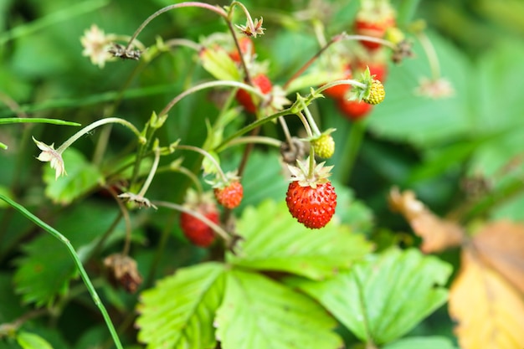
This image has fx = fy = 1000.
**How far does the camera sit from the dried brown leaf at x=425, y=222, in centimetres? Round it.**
approx. 33cm

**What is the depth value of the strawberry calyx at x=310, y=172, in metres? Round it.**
approx. 0.23m

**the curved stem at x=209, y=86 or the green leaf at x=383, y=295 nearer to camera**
the curved stem

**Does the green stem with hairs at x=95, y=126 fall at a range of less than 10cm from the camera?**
nope

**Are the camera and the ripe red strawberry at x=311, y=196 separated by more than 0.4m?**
nope

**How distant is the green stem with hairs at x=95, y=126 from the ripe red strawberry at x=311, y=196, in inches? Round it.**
approx. 2in

